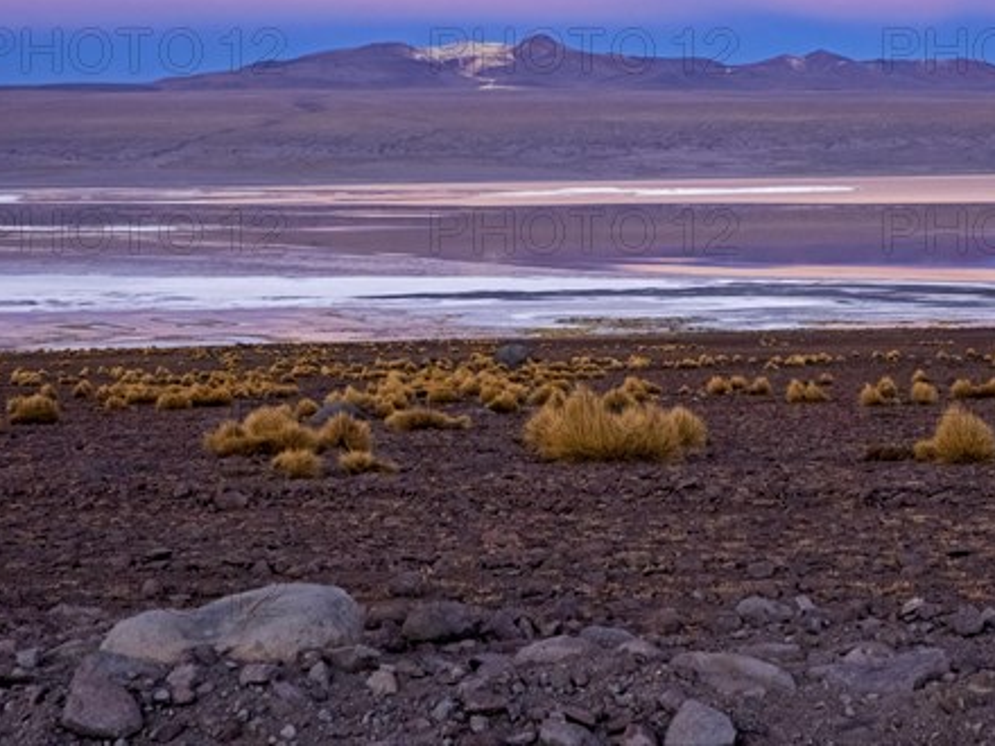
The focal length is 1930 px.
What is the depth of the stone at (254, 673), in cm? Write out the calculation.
Edges: (238, 675), (274, 675)
True size ≈ 13.1 cm
Apparent size = 274 - 238 = 36 px
Distance from the camera = focal length · true size / apparent size = 1930 · 13.1 / 36 = 702.3 cm
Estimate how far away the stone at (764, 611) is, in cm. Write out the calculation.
Edges: (736, 604), (792, 617)
True size ≈ 24.4 cm
Apparent size = √((792 - 736)² + (617 - 604)²) = 57 px
Distance from the camera = focal length · true size / apparent size = 1930 · 24.4 / 57 = 826.2 cm
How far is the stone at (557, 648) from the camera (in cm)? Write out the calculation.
Edges: (514, 658), (589, 643)
True size ≈ 28.6 cm
Apparent size = √((589 - 514)² + (658 - 643)²) = 76 px
Distance from the camera = focal length · true size / apparent size = 1930 · 28.6 / 76 = 726.3 cm
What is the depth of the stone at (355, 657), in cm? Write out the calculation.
Edges: (325, 661), (380, 652)
True size ≈ 20.3 cm
Apparent size = √((380 - 325)² + (661 - 652)²) = 56 px
Distance from the camera = focal length · true size / apparent size = 1930 · 20.3 / 56 = 699.6 cm
